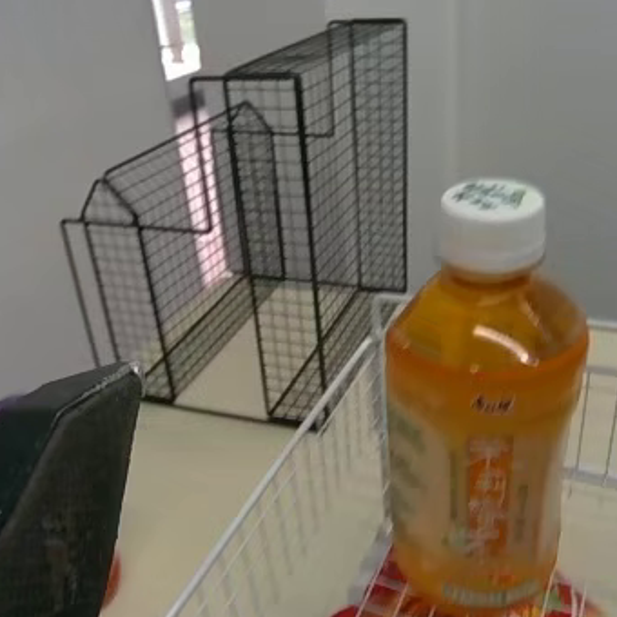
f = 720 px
the orange bottle width across ... 2 inches
the white cap_width ... 1 inch
depth at the orange bottle ... 7 inches
